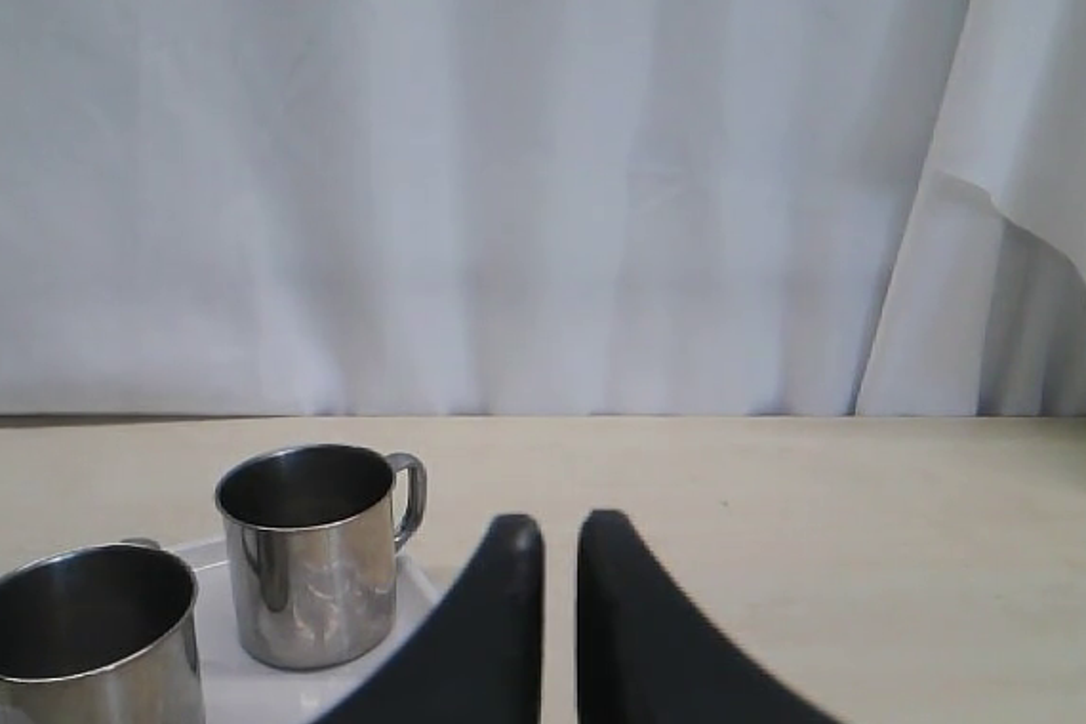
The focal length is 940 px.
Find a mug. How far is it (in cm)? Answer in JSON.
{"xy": [313, 545], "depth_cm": 41.6}
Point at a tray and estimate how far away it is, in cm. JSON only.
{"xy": [258, 703], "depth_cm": 42.2}
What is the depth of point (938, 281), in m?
0.717
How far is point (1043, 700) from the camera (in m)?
0.447
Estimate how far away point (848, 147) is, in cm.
66.9
